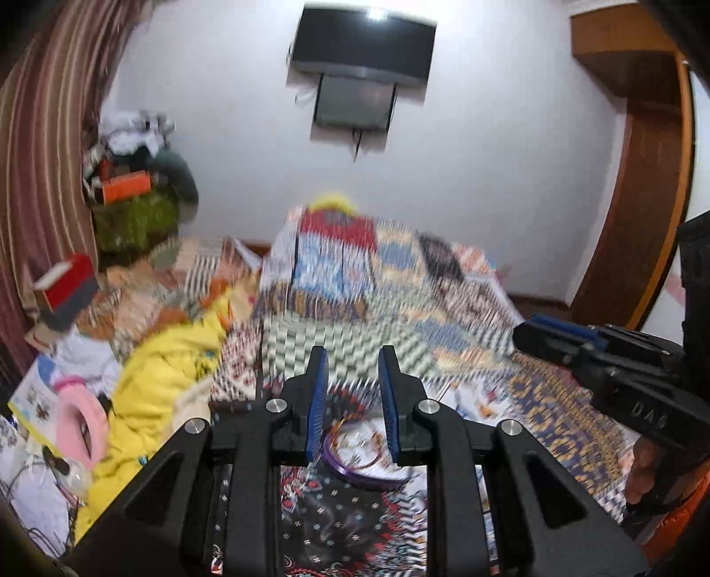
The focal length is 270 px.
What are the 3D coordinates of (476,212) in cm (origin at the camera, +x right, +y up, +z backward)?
(76.2, 46.7, -157.2)

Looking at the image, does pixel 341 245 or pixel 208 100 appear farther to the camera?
pixel 208 100

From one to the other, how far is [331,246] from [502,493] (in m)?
0.723

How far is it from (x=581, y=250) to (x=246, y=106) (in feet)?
8.707

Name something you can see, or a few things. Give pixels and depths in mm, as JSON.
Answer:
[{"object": "yellow garment", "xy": [168, 377], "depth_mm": 346}, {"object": "purple-rimmed tray", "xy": [355, 470], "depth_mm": 226}, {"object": "patterned bedspread", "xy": [554, 399], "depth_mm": 314}]

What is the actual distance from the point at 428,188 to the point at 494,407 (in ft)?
4.588

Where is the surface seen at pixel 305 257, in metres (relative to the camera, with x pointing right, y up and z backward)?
(-0.127, 0.072, -0.673)

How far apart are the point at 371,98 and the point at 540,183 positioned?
1.241 m

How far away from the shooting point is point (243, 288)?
64.4 cm

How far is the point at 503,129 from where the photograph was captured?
1.290 metres

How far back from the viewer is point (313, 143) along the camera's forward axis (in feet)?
4.388

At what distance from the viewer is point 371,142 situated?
1.351 meters

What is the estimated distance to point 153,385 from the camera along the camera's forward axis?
0.324m

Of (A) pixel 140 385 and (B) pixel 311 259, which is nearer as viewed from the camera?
(A) pixel 140 385

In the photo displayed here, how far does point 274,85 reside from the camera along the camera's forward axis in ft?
3.759

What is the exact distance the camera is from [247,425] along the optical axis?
67mm

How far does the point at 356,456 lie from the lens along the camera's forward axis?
24.7 centimetres

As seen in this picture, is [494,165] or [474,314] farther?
[494,165]
